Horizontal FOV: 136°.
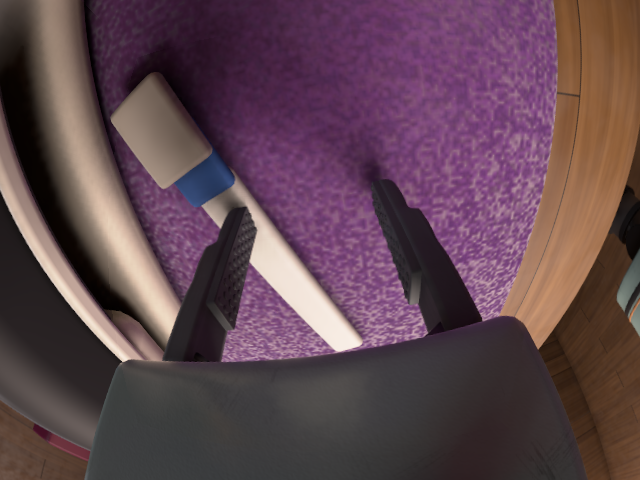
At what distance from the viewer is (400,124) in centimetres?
11.2

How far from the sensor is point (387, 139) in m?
0.116

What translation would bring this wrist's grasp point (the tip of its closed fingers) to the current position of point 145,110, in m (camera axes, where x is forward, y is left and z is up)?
(-0.049, 0.066, 0.032)

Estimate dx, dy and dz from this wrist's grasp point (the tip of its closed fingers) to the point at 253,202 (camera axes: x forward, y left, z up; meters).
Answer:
(-0.005, 0.028, -0.002)

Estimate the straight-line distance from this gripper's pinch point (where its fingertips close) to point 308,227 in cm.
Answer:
1.8

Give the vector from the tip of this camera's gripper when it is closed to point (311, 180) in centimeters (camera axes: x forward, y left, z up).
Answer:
(-0.4, 0.0, 0.9)

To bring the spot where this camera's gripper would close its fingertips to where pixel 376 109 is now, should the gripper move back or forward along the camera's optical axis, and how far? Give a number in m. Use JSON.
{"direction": "back", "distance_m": 0.026}

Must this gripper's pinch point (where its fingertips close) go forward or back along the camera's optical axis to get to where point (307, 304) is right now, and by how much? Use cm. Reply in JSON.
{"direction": "forward", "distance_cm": 3.7}

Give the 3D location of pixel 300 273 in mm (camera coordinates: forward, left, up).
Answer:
(154, 11, -19)

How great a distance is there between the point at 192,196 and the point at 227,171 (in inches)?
0.87

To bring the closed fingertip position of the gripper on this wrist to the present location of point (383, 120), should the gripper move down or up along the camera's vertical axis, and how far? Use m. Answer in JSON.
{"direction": "up", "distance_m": 0.034}

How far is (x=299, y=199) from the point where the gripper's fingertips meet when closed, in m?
0.006

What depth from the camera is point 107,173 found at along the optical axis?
0.103m

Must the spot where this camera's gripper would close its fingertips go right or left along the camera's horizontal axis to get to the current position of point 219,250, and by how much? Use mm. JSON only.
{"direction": "left", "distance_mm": 34}

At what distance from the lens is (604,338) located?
0.903m

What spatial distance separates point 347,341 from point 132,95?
20.6 cm

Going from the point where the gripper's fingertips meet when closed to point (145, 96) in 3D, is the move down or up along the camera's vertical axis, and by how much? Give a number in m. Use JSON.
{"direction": "up", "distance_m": 0.037}

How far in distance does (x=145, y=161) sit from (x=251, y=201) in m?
0.055

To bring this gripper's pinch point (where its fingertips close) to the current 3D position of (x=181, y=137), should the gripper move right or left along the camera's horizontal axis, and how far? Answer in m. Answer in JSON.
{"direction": "left", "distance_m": 0.051}

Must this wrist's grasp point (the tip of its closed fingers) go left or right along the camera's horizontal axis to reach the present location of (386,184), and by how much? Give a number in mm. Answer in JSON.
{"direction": "right", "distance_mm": 33}
